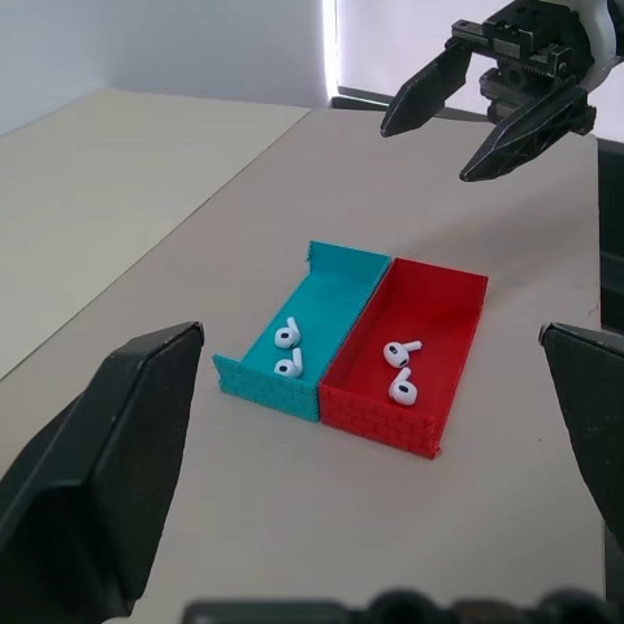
the red tray near column 430, row 304 width (real) - 3.0in.
